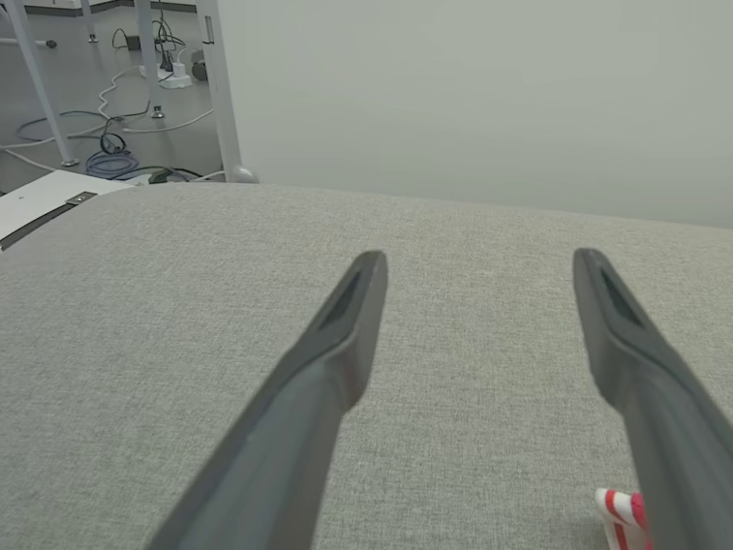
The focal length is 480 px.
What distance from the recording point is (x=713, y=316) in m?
0.295

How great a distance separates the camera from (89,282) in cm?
35.8

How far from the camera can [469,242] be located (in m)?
0.375

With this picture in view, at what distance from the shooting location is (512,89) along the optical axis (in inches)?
22.47

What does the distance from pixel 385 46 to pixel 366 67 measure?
1.49 inches

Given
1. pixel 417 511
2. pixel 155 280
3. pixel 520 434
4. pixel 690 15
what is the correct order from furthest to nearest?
pixel 690 15 > pixel 155 280 > pixel 520 434 > pixel 417 511

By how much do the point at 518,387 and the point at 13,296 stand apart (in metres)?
0.334

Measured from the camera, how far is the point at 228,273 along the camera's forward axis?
0.353 metres

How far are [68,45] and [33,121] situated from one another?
96.5 centimetres

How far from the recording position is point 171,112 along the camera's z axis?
5.306 feet

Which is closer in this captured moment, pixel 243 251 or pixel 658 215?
pixel 243 251

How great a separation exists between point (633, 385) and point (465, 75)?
58.1cm

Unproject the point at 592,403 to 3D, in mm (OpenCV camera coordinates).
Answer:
(123, 71, 248)

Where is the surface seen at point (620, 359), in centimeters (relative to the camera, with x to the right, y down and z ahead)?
(4.2, 1.4, 7.3)

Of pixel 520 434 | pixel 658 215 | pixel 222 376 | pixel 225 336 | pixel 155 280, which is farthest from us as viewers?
pixel 658 215

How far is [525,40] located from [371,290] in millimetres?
556

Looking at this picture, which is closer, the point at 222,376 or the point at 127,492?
the point at 127,492

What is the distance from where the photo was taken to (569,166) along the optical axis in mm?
616

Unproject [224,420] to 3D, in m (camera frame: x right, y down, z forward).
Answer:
(-0.069, 0.072, 0.260)

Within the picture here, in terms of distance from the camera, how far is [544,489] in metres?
0.217

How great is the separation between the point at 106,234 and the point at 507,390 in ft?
1.102

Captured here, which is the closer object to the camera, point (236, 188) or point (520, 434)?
point (520, 434)

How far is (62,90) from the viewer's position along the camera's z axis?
5.767ft
